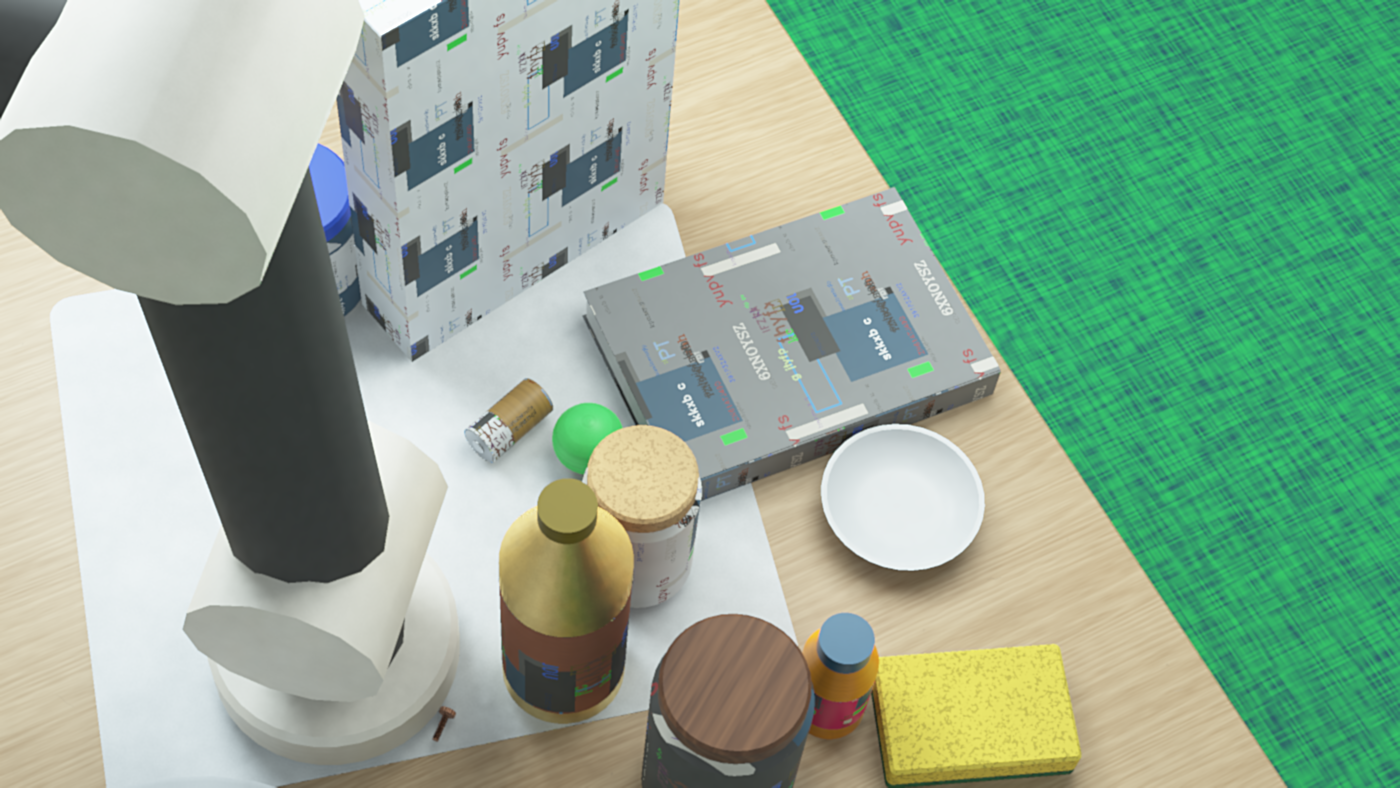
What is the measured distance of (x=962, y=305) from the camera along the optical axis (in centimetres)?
136.5

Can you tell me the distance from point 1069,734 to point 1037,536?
13.7cm

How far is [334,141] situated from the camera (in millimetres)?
1433

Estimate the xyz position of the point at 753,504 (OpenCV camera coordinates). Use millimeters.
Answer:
(32, 66, 1318)

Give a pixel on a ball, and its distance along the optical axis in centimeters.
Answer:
[582,433], 128.8 centimeters

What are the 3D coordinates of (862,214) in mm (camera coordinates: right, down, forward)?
(102, -113, 1395)

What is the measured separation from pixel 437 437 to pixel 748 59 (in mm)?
354

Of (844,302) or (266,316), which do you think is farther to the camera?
(844,302)

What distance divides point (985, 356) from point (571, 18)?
1.117 ft

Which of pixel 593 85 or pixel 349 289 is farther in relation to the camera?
pixel 349 289

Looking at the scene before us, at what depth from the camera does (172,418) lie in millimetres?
1323

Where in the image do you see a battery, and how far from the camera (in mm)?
(508,420), 1308 mm

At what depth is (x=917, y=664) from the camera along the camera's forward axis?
1246 mm

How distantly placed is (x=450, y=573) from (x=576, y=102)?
0.281m

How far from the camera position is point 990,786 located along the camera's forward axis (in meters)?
1.239

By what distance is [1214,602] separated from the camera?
2211 mm

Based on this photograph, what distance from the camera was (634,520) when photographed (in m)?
1.186

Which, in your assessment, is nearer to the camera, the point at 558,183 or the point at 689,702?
the point at 689,702

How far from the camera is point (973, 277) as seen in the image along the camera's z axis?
2390 mm
